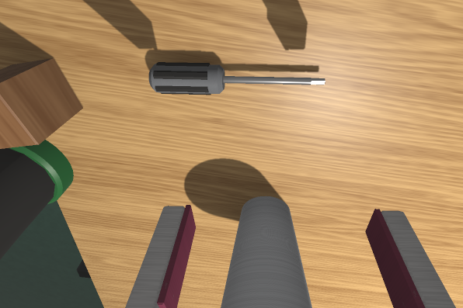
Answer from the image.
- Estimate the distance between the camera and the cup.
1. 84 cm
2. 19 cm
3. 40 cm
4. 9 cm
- 2. 19 cm
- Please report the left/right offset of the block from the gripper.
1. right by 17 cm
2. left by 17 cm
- 2. left by 17 cm
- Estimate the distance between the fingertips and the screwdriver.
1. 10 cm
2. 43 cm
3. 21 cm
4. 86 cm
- 1. 10 cm
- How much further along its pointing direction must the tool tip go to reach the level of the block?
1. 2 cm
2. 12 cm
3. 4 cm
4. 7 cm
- 4. 7 cm
